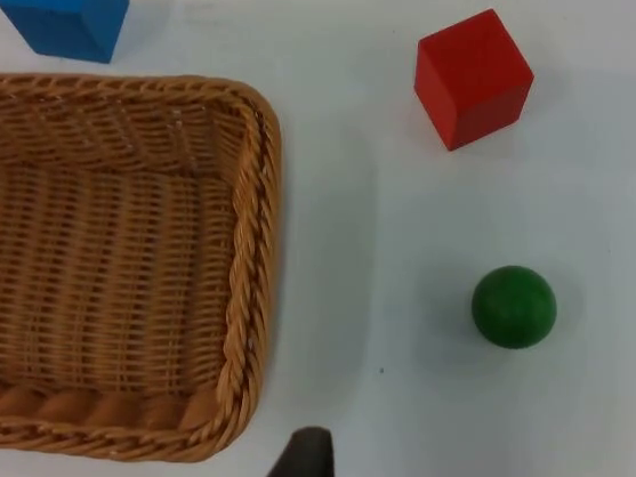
Measuring sideways from the red cube at (x=474, y=78), which edge of the frame, left or right, could a ruler reach only in the longest distance? -> left
If a scanner bar swept this photo starting at its right side, which would it pass over sooner, the red cube at (x=474, y=78) or the blue cube at (x=67, y=22)? -> the red cube
Sorting the green ball and the red cube at (x=474, y=78) by pixel row counted from the top, largest first, which ends up first in the list: the red cube at (x=474, y=78) or the green ball? -> the green ball
Sweeping upward from the bottom border of the picture, would the red cube at (x=474, y=78) be reached after the green ball? -> yes
If a curtain were drawn across the photo starting from the left edge, would the green ball be hidden before the centre is? -> no
Sweeping a sheet leftward across the whole view, which ends up covered last: the green ball or the blue cube at (x=67, y=22)? -> the blue cube
